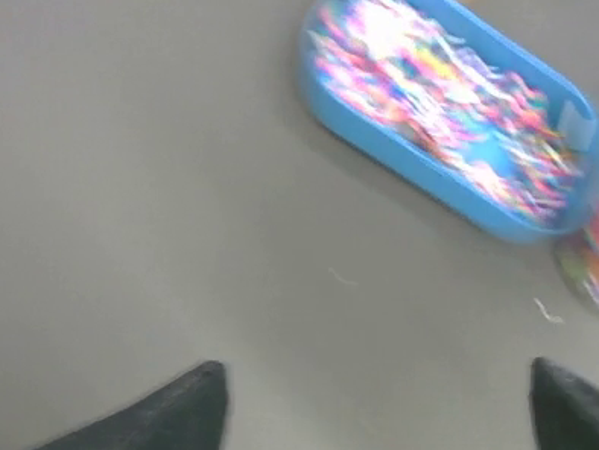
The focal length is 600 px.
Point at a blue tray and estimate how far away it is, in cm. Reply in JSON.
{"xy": [586, 131], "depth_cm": 38.1}
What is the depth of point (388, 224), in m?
0.376
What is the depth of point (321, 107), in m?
0.348
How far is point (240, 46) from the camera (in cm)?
36.5
